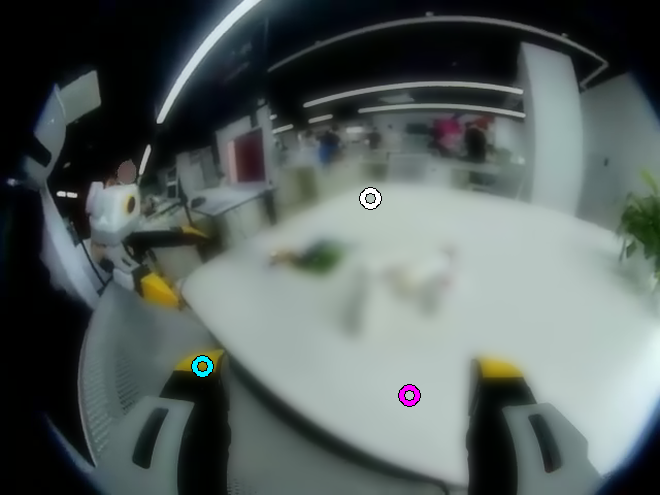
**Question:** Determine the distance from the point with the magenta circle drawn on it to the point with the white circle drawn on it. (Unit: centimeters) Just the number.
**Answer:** 84

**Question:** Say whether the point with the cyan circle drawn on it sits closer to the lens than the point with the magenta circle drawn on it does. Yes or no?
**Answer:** yes

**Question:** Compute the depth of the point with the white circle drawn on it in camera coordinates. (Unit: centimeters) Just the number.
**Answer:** 93

